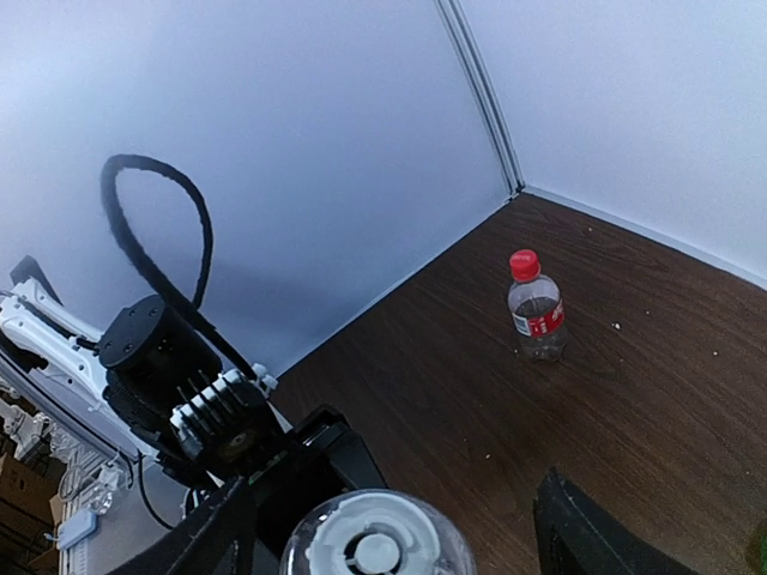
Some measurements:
**Fill the blank with right or left so the sentence is incorrect for the camera view: 'The gripper is not to the ___ of the red-capped bottle @ (536, 306).'**
Left.

**Suppose the red cap @ (525, 266) gets flicked horizontally so it leaves the picture as soon as possible. Does it go left or right?**
Right.

**If this photo were cropped to just its right half, would most of the red cap @ (525, 266) survive the crop?**
Yes.

